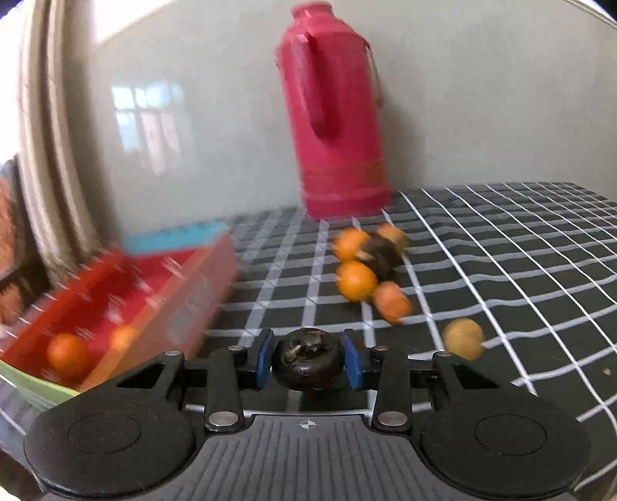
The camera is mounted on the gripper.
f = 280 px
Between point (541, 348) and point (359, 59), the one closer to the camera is point (541, 348).
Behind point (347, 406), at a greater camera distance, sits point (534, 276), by 2.5 inches.
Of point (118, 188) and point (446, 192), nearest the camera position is point (446, 192).
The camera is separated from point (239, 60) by 17.6 inches.
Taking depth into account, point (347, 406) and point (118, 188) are 28.2 inches apart.
